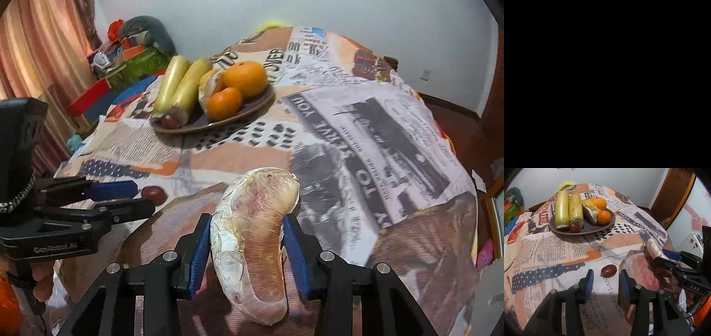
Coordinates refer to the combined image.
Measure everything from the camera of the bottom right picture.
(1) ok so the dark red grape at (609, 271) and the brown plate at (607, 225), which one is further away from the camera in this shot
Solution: The brown plate is deeper.
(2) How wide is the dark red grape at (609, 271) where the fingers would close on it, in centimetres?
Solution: Probably around 2.8 centimetres.
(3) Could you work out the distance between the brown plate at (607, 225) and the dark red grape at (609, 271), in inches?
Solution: The distance is about 4.4 inches.
